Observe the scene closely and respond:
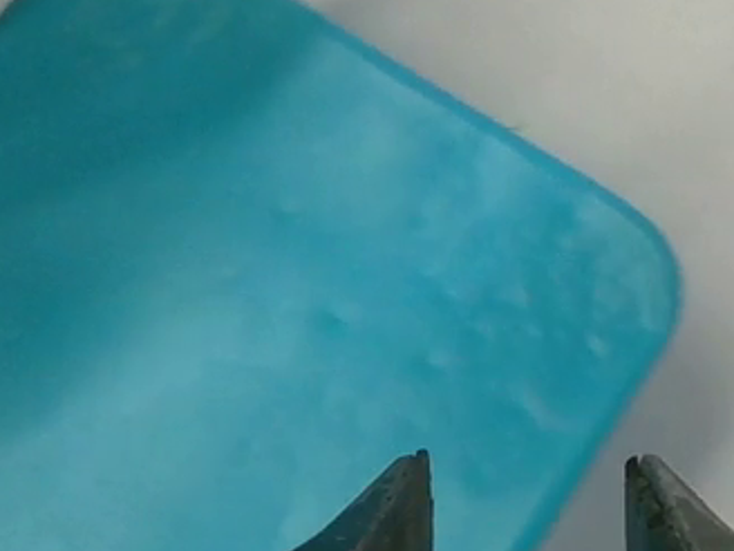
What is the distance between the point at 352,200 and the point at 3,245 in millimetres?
82

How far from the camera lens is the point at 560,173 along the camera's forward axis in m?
0.23

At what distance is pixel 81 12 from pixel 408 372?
0.401ft

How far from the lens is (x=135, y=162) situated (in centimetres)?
24.8

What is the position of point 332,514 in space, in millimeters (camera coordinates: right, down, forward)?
(-7, 54, 220)

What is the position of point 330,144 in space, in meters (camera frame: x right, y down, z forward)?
(-0.008, -0.031, 0.243)

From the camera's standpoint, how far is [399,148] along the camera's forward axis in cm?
24.1

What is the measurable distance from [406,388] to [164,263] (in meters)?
0.07

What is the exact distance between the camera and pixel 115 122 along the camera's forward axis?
0.825 feet

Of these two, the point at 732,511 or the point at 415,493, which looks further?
the point at 732,511

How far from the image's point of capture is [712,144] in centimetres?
30.1

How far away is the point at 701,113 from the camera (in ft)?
1.00

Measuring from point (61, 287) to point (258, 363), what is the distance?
0.05 meters

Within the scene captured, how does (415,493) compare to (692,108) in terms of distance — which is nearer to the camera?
(415,493)

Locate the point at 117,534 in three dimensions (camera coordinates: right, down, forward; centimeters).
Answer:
(-5.5, 5.8, 22.4)

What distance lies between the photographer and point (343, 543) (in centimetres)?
10.4

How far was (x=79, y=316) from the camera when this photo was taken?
23.9 cm

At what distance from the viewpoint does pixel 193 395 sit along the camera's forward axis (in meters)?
0.23

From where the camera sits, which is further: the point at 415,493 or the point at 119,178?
the point at 119,178

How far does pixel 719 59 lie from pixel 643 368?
0.14 meters

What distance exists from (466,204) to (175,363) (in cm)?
7.7

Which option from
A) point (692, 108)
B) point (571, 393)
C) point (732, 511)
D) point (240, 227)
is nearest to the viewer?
point (571, 393)

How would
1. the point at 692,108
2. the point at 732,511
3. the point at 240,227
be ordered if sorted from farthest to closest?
the point at 692,108 → the point at 732,511 → the point at 240,227
